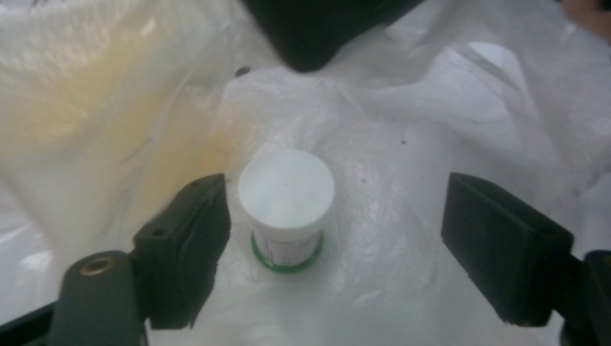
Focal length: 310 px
Q: is the small white jar left or right of the white plastic bag at pixel 402,144 in this picture?
(1) left (2) right
A: 1
Q: If the white plastic bag at pixel 402,144 were slid to the small white jar, which way would it move in the image, down or up?
(1) down (2) up
A: 1
Q: Is the small white jar wider than a width of 2 inches?
(1) Yes (2) No
A: 2
Q: Thinking about the white plastic bag at pixel 402,144, would the small white jar need to go farther away from the camera or closer to the camera to end up in the same spot?
(1) closer (2) farther
A: 2
